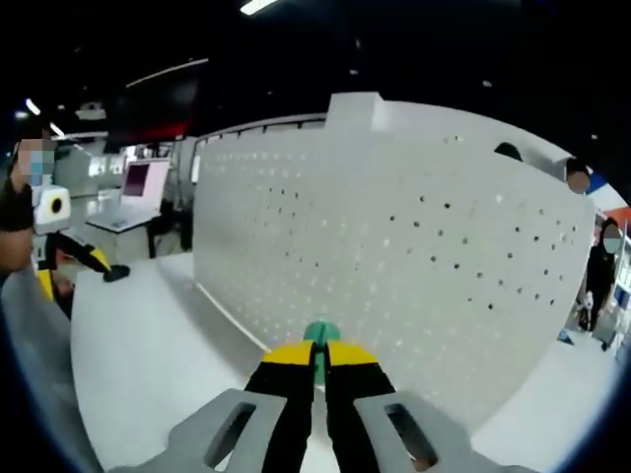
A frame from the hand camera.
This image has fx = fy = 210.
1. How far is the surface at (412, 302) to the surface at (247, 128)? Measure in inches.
Roughly 214.9 in in a straight line.
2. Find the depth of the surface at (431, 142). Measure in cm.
Its depth is about 16.6 cm.
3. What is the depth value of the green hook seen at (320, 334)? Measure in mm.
Close to 127 mm.
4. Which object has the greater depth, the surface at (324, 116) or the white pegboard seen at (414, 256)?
The surface at (324, 116) sits farther back.
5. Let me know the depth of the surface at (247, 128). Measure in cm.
About 441.8 cm from the camera.
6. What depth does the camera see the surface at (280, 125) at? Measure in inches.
Depth: 154.6 in.
